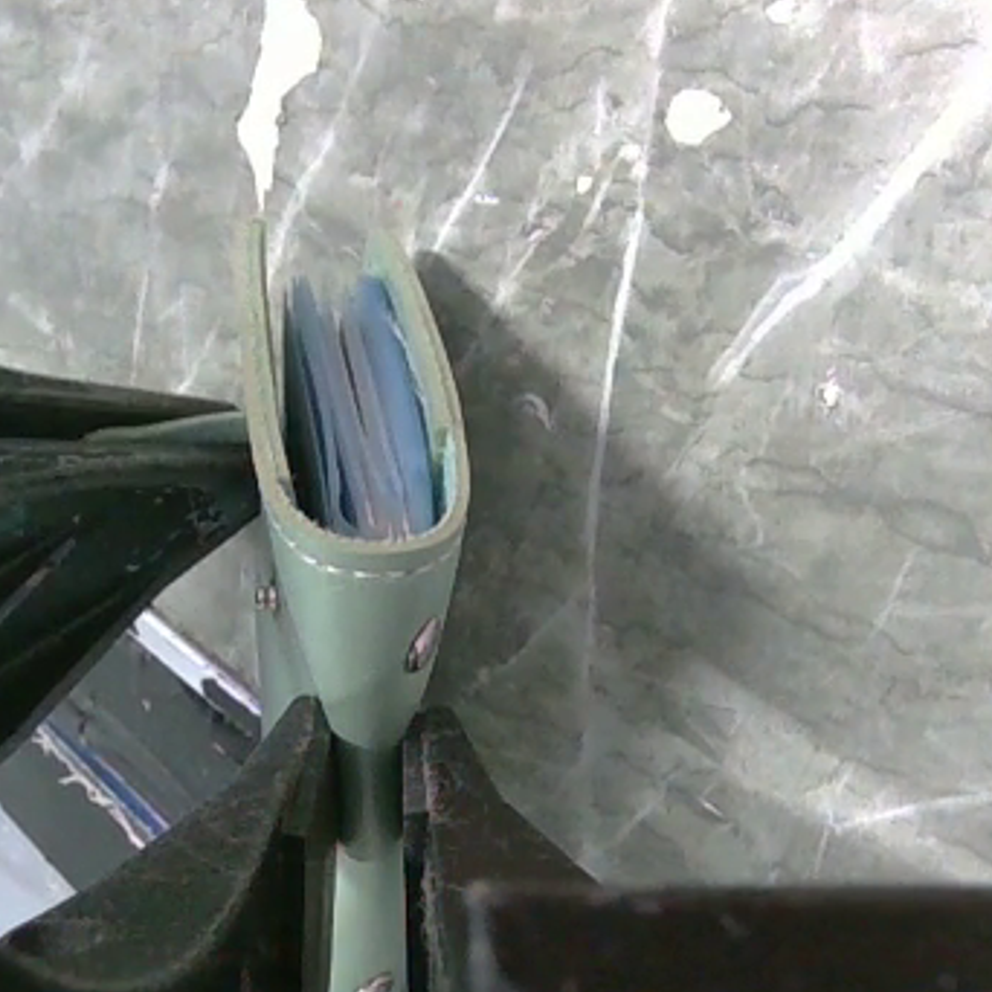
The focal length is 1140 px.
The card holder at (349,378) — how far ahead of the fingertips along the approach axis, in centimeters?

3.2 cm

